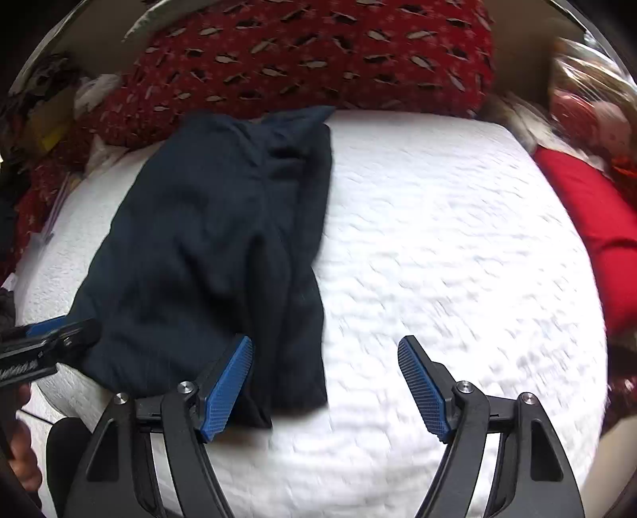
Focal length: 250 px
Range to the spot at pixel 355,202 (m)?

Roughly 0.220m

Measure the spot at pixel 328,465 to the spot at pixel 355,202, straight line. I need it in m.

Roughly 0.212m

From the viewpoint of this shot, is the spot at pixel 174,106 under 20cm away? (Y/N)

N

